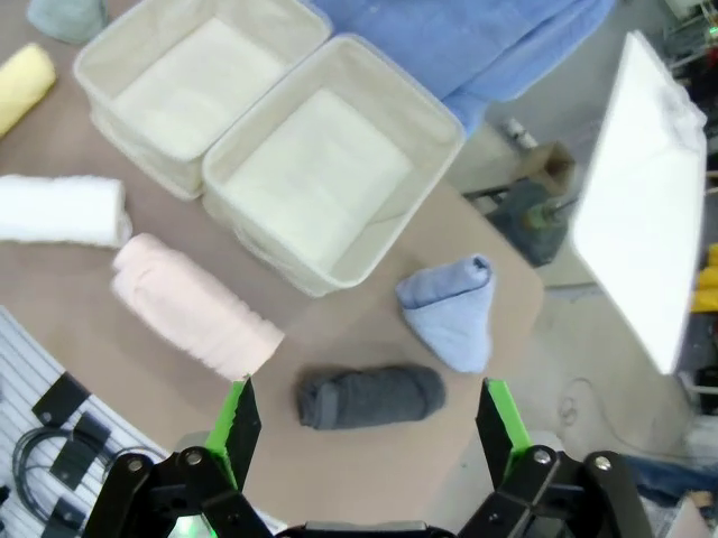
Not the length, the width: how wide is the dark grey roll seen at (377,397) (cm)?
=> 7.4 centimeters.
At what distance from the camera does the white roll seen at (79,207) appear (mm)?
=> 397 millimeters.
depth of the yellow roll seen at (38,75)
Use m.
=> 0.389 meters.
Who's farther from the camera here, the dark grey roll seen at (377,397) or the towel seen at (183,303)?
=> The dark grey roll.
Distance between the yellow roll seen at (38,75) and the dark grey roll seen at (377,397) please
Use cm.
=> 65.9 centimeters.
